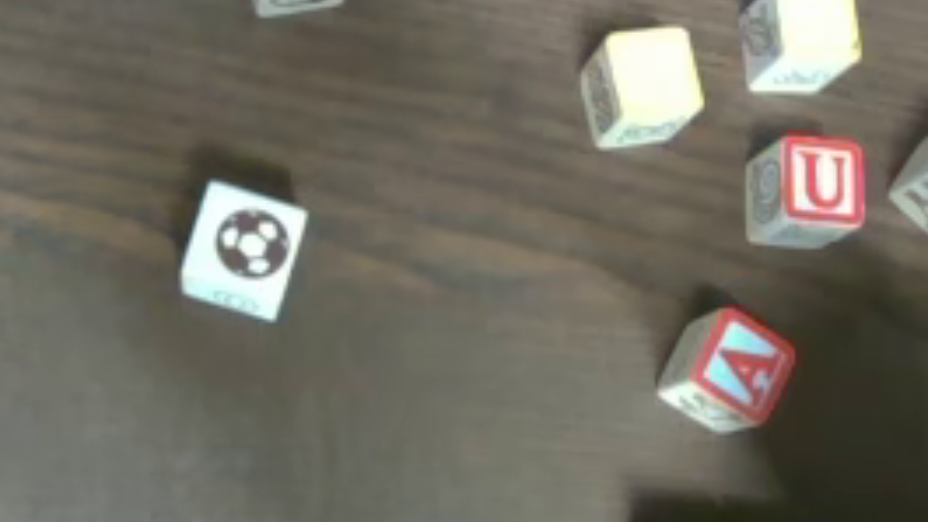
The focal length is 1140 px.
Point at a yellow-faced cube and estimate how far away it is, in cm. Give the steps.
Position in the image: (639, 78)
Edges: (583, 96), (697, 77)
Apparent size = √((697 - 583)² + (96 - 77)²) = 116 px
Physical size ≈ 4.0 cm
Distance from the camera = focal length × physical size / apparent size = 1140 × 4.0 / 116 = 39.3 cm
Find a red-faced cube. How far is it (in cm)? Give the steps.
Position in the image: (810, 169)
Edges: (747, 192), (863, 192)
Apparent size = 863 - 747 = 116 px
Physical size ≈ 3.9 cm
Distance from the camera = focal length × physical size / apparent size = 1140 × 3.9 / 116 = 38.3 cm
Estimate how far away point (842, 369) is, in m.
0.42
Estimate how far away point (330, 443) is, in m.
0.37
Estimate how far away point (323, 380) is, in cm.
36.9
